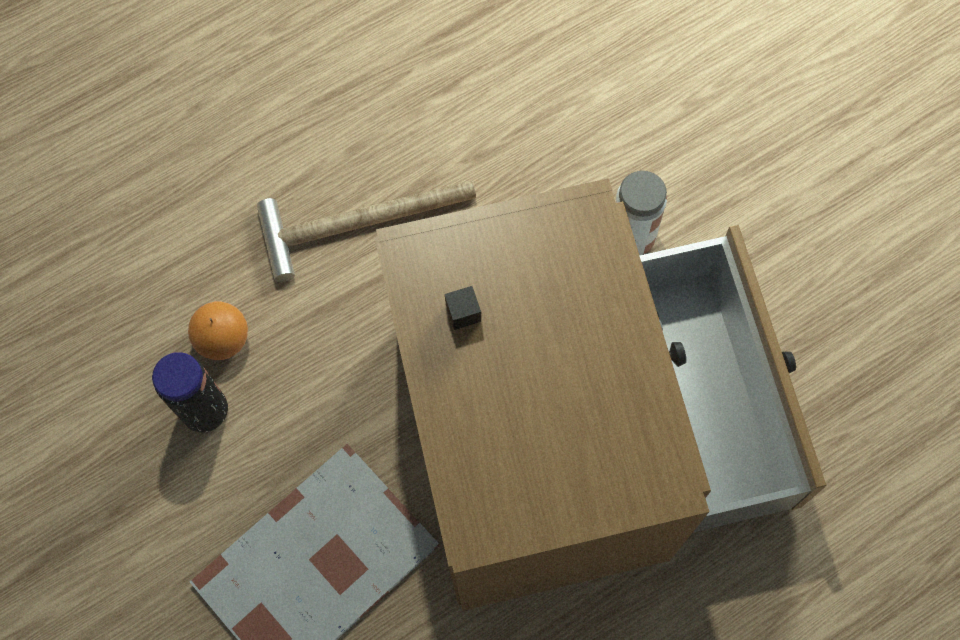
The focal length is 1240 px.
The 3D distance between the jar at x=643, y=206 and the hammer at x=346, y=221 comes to thirty-nine centimetres.
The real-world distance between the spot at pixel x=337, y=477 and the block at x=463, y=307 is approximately thirty-seven centimetres.
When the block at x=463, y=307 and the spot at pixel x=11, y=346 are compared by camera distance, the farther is the spot at pixel x=11, y=346.
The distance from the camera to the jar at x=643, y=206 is one hundred fifty centimetres.
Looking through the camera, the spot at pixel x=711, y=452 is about one hundred fifty-one centimetres away.
